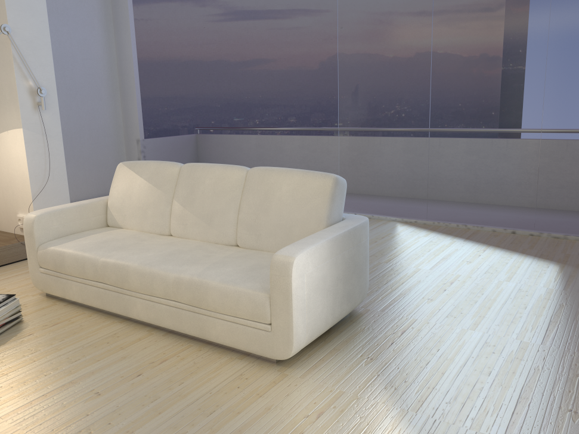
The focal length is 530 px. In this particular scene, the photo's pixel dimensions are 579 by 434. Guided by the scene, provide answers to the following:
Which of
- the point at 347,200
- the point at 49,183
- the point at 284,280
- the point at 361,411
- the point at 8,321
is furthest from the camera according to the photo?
the point at 347,200

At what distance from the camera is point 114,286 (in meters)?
3.14

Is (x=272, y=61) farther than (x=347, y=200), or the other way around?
(x=272, y=61)

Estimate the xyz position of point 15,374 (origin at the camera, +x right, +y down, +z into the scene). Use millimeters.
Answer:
(-1319, 758, 2552)

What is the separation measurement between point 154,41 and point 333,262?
8.85 m

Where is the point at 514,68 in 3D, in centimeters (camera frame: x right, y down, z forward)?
(196, -130, 459)

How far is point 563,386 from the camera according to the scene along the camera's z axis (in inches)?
90.5

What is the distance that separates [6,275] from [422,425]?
3374 mm

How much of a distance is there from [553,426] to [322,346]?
111cm

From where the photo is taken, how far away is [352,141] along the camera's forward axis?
5.59 metres

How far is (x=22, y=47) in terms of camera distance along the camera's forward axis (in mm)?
4265

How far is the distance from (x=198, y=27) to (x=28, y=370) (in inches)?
351

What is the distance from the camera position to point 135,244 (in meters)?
3.39

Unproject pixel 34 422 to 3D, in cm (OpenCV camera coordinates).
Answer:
(-104, 84, 216)

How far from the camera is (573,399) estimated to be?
7.21 feet

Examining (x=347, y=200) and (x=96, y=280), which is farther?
(x=347, y=200)

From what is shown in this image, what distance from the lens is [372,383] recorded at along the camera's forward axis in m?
2.38

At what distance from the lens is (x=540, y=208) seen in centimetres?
470

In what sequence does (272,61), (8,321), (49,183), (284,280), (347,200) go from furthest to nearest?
(272,61) > (347,200) > (49,183) > (8,321) > (284,280)

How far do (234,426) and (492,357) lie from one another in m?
1.31

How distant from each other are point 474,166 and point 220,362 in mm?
3348

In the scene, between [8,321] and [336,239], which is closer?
[336,239]

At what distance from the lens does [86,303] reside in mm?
3318
